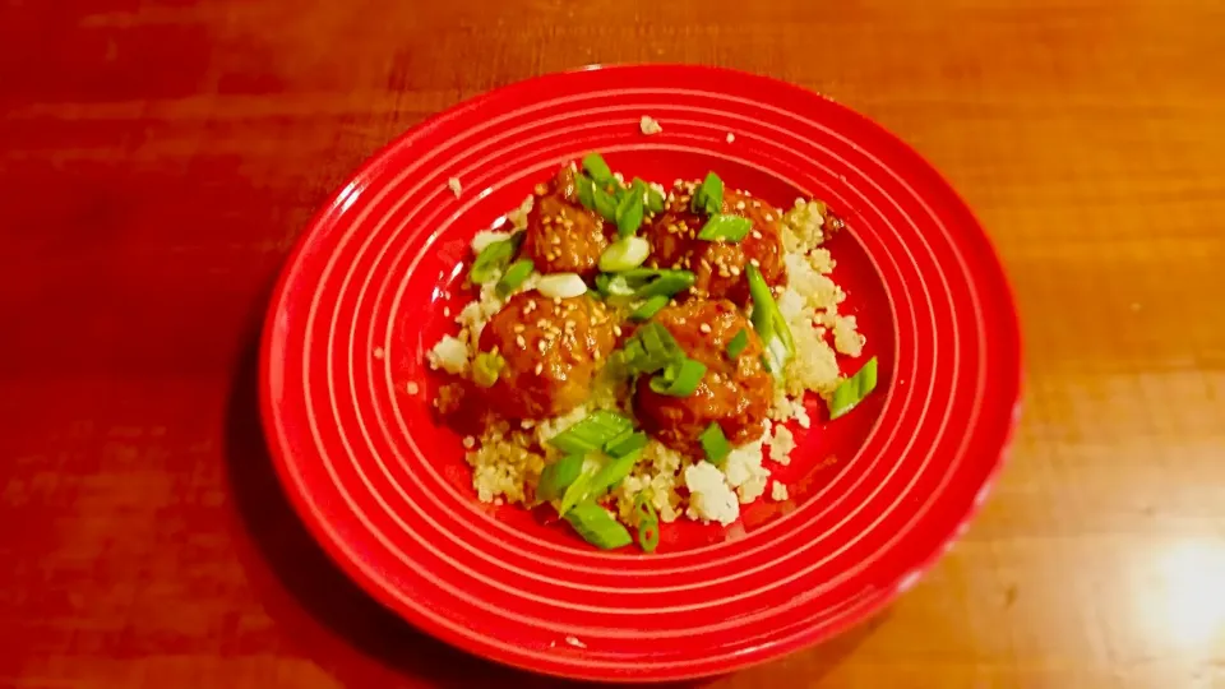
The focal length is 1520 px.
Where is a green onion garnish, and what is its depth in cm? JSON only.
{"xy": [770, 323], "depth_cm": 51.8}
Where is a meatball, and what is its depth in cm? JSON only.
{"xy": [719, 384], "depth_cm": 49.1}
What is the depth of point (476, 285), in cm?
54.0
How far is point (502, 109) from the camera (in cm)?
55.4
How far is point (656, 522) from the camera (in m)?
0.483
